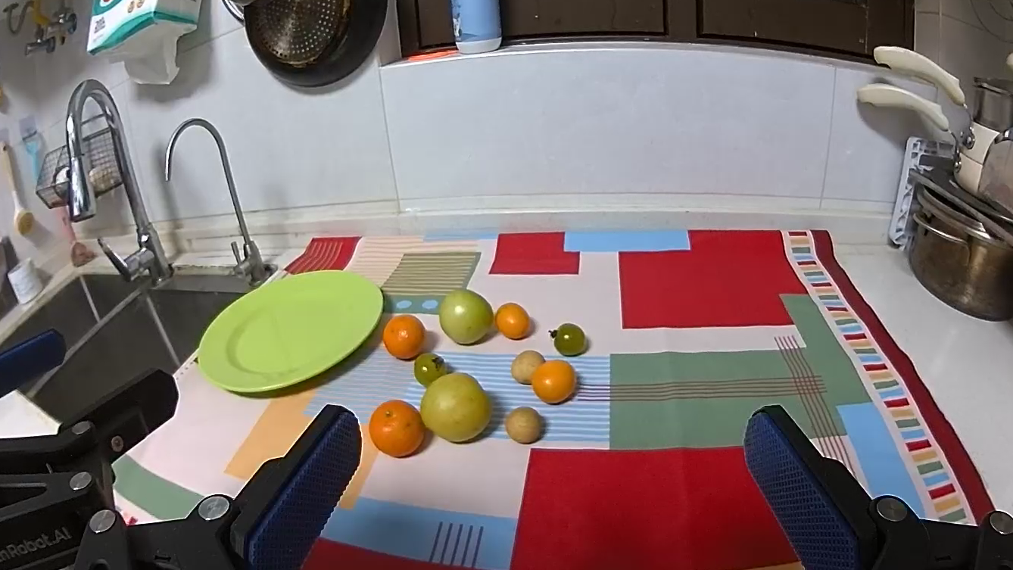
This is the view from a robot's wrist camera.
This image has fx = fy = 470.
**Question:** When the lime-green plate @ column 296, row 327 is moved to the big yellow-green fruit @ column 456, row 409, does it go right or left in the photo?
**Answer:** right

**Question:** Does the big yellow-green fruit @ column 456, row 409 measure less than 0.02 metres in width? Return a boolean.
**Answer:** false

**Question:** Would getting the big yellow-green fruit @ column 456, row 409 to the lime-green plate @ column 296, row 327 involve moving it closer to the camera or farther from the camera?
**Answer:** farther

